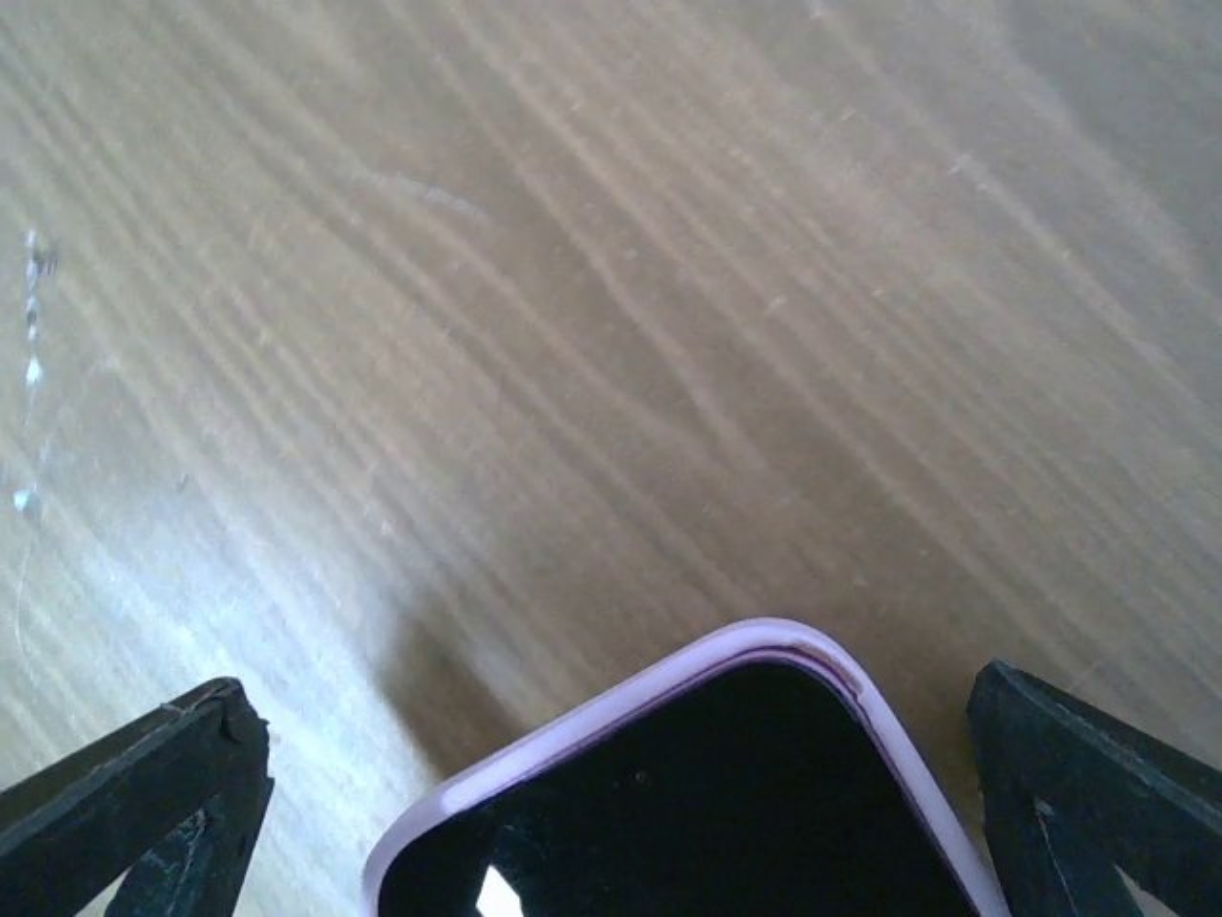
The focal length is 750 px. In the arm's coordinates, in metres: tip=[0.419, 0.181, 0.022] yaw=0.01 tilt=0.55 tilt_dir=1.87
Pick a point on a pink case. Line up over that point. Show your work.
Pink case: at (766, 639)
Going straight down, the gripper lands at: (617, 718)
Error right in the image ≈ 0.019 m
Error up in the image ≈ 0.009 m
Image right, in the arm's axes = (cos(yaw), sin(yaw)) = (cos(0.01), sin(0.01)) = (1.000, 0.010)
Image up, in the arm's axes = (-sin(yaw), cos(yaw)) = (-0.010, 1.000)
Move = error right × image right + error up × image up = 0.019 × (1.000, 0.010) + 0.009 × (-0.010, 1.000) = (0.019, 0.009) m
New position = tip + move = (0.419, 0.181) + (0.019, 0.009) = (0.438, 0.190) m
Distance to move = √(0.019² + 0.009²) = 0.021 m
Lined up before the move (within 0.02 m)? 0.021 ≥ 0.02, so no
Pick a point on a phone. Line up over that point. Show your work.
Phone: at (745, 778)
Going straight down, the gripper lands at: (617, 718)
Error right in the image ≈ 0.016 m
Error up in the image ≈ -0.007 m
Image right, in the arm's axes = (cos(yaw), sin(yaw)) = (cos(0.01), sin(0.01)) = (1.000, 0.010)
Image up, in the arm's axes = (-sin(yaw), cos(yaw)) = (-0.010, 1.000)
Move = error right × image right + error up × image up = 0.016 × (1.000, 0.010) + (-0.007) × (-0.010, 1.000) = (0.016, -0.007) m
New position = tip + move = (0.419, 0.181) + (0.016, -0.007) = (0.435, 0.174) m
Distance to move = √(0.016² + (-0.007)²) = 0.017 m
Lined up before the move (within 0.02 m)? 0.017 < 0.02, so yes
